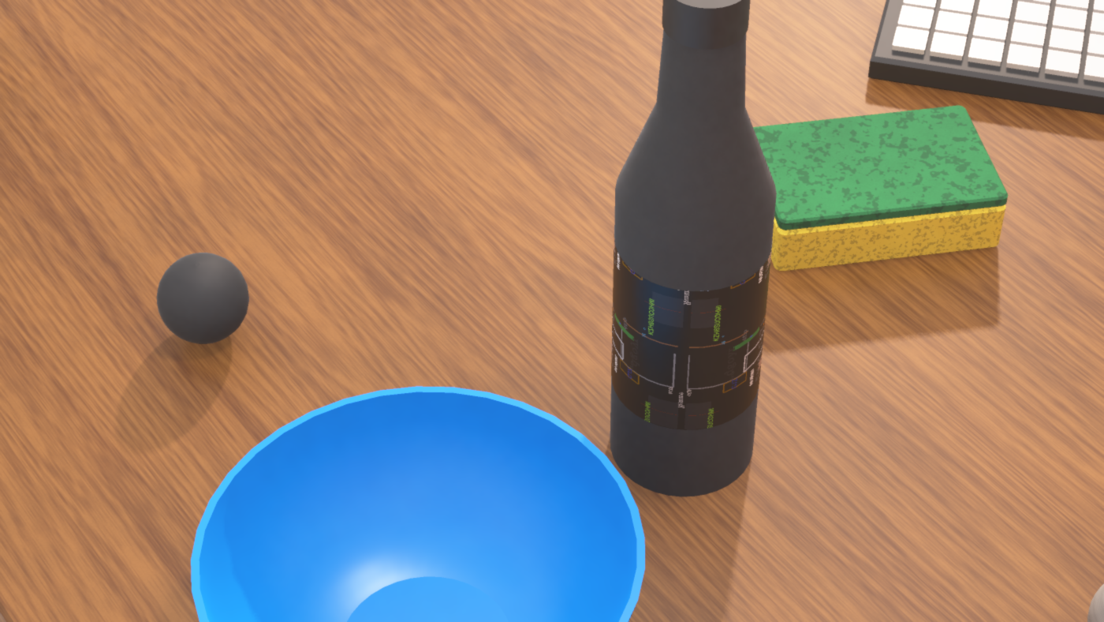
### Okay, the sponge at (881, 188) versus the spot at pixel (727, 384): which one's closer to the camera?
spot at pixel (727, 384)

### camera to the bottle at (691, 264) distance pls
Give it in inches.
29.6

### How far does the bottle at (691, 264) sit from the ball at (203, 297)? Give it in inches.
9.3

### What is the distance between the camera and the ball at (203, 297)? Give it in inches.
34.5

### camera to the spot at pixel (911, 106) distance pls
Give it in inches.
40.3

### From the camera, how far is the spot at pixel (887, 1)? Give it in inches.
42.0

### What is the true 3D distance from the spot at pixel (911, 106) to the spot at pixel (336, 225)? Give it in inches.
11.6

